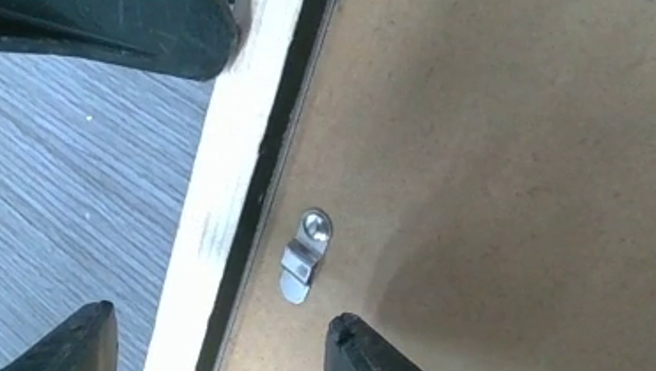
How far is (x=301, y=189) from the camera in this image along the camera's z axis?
0.162 meters

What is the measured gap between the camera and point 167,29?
0.450ft

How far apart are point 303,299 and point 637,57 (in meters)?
0.082

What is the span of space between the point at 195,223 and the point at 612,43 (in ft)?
0.303

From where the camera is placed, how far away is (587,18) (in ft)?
0.406

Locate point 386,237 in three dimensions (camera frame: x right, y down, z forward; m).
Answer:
(0.011, 0.010, 0.153)

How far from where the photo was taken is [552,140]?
0.131 meters

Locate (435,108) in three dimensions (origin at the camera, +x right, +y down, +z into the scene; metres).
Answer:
(0.019, -0.013, 0.140)

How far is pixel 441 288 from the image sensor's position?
0.150 metres

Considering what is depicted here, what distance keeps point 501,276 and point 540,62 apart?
39mm

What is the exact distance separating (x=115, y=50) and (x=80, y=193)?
0.093 m

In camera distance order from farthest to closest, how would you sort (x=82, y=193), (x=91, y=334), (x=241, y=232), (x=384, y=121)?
1. (x=82, y=193)
2. (x=241, y=232)
3. (x=384, y=121)
4. (x=91, y=334)

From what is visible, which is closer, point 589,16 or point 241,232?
point 589,16

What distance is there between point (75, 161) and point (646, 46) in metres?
0.155

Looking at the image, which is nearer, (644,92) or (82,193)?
(644,92)

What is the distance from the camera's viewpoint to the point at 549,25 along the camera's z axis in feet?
0.416

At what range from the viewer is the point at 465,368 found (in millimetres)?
151

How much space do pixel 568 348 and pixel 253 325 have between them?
0.072 meters

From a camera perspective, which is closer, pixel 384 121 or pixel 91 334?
pixel 91 334

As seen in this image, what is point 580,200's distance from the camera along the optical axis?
0.133 m

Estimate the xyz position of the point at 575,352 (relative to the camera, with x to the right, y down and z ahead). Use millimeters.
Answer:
(43, 30, 140)

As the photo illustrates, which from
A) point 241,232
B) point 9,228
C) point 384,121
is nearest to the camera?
point 384,121

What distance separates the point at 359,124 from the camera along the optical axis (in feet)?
0.493
